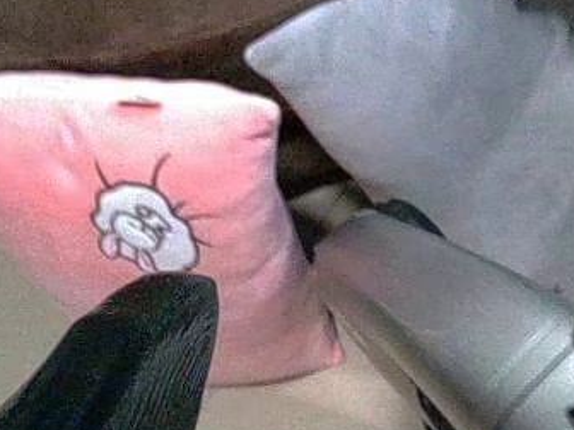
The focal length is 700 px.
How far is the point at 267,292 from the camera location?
53.1 centimetres

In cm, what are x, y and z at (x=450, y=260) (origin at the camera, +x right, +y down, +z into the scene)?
(7.7, 2.1, 32.1)

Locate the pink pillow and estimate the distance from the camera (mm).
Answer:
[103, 209], 466 mm

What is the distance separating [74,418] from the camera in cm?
6.6

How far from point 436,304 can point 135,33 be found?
0.934 ft

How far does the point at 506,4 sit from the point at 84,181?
287 millimetres

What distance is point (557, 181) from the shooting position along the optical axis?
50.2 centimetres

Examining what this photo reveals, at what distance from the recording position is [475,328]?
0.898ft

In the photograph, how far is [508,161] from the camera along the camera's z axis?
1.580ft

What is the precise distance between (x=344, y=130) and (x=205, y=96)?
9.8 cm

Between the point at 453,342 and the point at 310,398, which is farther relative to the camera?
the point at 310,398

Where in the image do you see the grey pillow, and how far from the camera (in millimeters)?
(494,115), 457 millimeters

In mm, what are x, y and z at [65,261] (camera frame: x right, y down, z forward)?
(-153, 33, 513)

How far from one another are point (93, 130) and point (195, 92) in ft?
0.221

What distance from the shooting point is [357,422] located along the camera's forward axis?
68.9cm

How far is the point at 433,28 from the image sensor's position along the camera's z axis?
1.406 feet

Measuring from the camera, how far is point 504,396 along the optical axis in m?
0.250

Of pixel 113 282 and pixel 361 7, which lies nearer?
pixel 361 7
